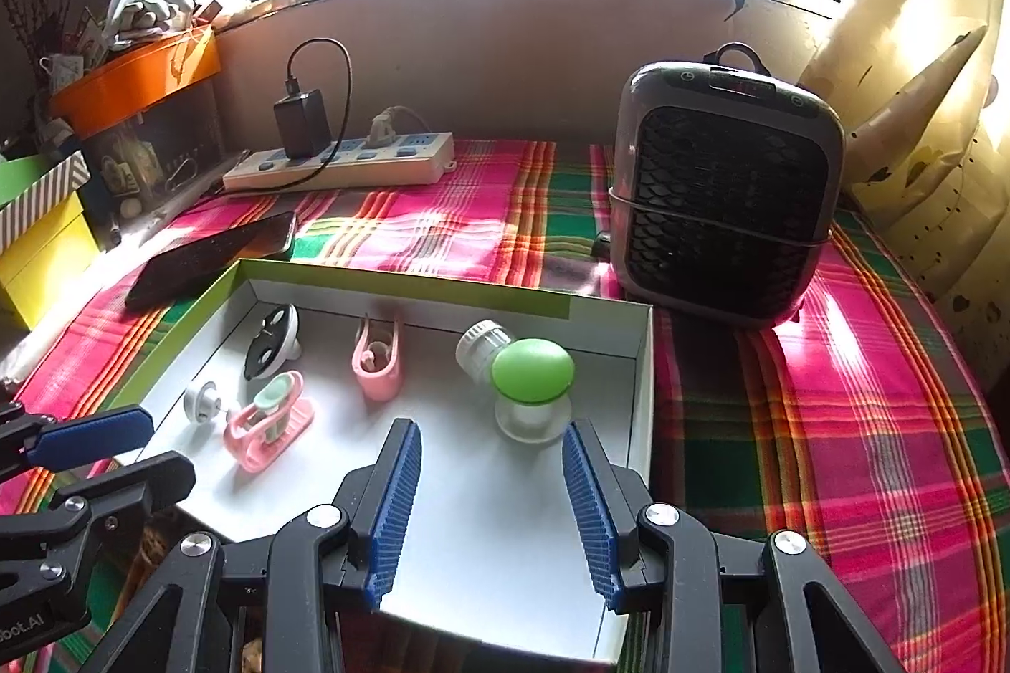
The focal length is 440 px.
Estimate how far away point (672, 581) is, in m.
0.059
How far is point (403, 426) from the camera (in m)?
0.112
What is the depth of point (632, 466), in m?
0.158
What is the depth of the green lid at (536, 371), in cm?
17.0
